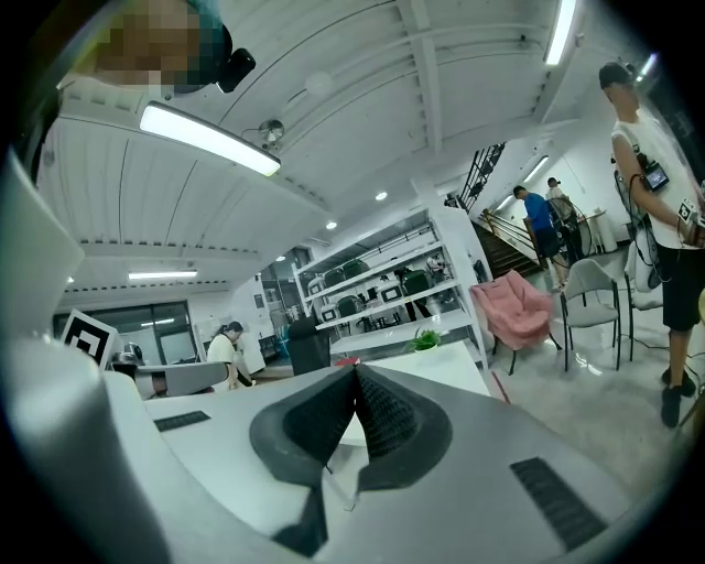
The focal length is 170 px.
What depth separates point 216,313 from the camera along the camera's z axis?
3541 millimetres

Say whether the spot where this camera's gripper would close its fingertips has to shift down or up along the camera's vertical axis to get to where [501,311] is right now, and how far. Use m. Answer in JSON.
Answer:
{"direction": "down", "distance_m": 0.255}

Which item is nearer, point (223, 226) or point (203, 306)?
point (223, 226)

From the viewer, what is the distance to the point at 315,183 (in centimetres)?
218.2

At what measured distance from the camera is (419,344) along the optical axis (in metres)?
0.73

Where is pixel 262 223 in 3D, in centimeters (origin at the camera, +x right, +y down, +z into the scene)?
(-158.3, -102.4, 253.0)

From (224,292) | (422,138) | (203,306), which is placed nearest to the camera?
(422,138)

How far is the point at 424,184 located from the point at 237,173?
2.33 meters

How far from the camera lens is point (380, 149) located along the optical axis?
74.30 inches

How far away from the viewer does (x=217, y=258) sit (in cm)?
250.7

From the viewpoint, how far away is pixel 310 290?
2.45 metres

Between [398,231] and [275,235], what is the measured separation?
2365 millimetres

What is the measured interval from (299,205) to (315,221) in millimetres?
462

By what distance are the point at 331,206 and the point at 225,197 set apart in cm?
163.8

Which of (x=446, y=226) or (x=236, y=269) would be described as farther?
(x=236, y=269)

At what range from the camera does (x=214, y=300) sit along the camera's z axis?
3625 mm

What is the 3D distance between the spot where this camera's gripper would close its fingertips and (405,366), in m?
0.85

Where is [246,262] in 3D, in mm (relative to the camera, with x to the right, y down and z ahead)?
(-2491, -462, 3373)

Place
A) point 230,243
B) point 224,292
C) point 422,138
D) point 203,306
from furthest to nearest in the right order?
1. point 224,292
2. point 203,306
3. point 230,243
4. point 422,138

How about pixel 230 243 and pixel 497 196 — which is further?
pixel 497 196

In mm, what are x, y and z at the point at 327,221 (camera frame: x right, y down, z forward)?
(-494, -1085, 2826)

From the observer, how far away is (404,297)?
182.7 cm

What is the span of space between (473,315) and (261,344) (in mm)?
5226

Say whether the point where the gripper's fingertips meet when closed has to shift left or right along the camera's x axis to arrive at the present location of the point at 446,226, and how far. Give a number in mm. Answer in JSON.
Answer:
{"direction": "right", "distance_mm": 1181}

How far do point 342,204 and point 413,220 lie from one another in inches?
51.93

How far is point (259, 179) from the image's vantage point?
147.2cm

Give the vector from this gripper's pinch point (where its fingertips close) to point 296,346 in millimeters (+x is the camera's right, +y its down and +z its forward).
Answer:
(-561, 563, 1396)
